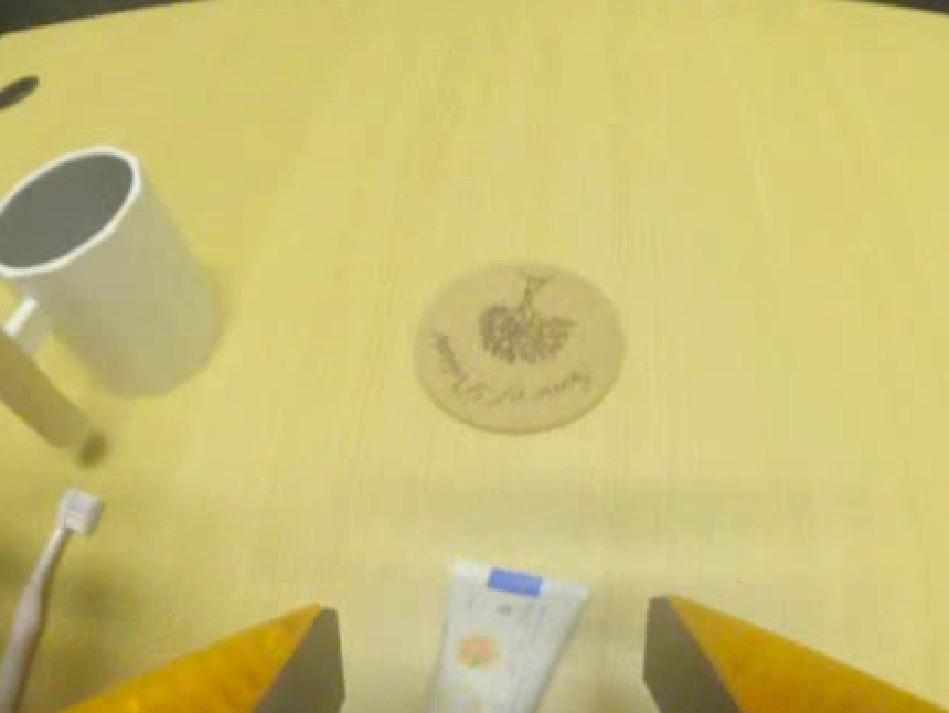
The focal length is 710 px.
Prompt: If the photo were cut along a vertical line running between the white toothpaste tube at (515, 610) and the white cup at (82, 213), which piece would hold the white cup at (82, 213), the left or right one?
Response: Left

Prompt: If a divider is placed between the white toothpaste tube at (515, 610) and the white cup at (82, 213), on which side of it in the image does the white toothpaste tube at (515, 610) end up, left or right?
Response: Right

